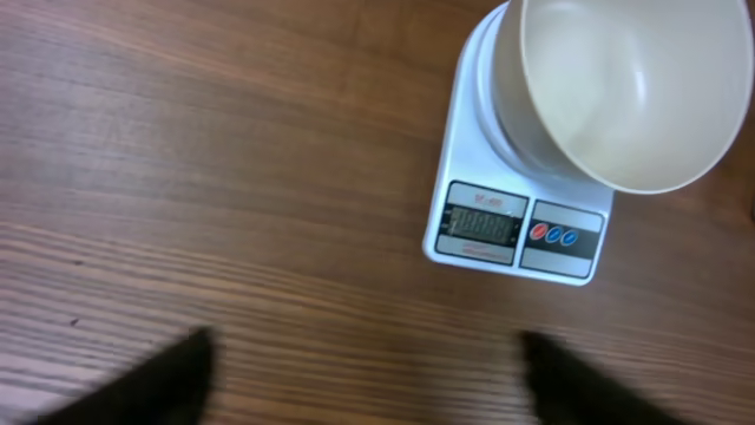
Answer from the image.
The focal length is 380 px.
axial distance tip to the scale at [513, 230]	189 mm
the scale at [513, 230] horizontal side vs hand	right
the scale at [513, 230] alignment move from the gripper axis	105 mm to the right and 70 mm down
